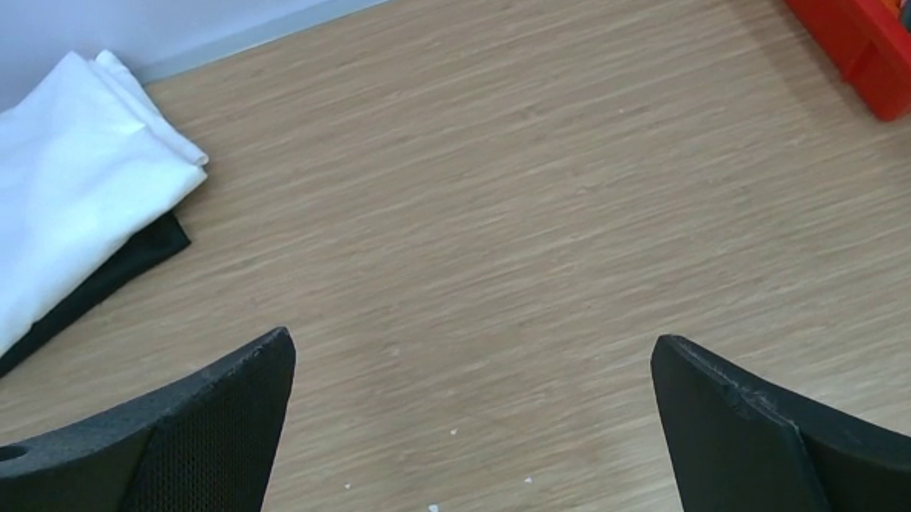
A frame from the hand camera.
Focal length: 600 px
Operator: Should a planner that only sees the left half of the picture be able to grasp the dark shirt at <108, 278>?
1: yes
2: no
Robot: 1
Operator: Hit the dark shirt at <108, 278> from its right side, as seen in the image: would it move toward the picture's middle?
1: yes
2: no
Robot: 2
